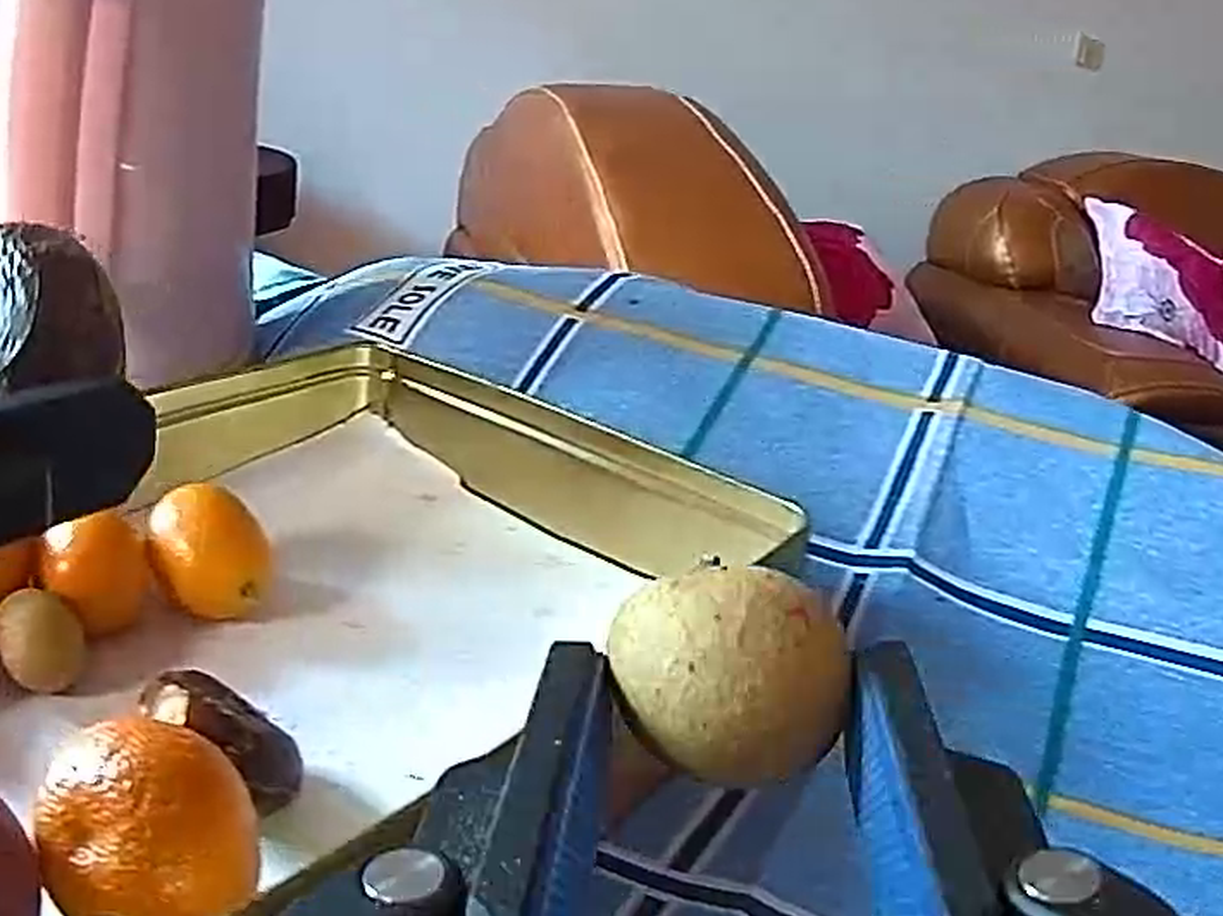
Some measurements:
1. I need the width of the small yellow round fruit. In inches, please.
1.0 inches.
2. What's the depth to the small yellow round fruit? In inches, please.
4.3 inches.
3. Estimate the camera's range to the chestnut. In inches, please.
4.9 inches.
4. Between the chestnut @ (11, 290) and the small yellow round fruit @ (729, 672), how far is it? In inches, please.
4.4 inches.
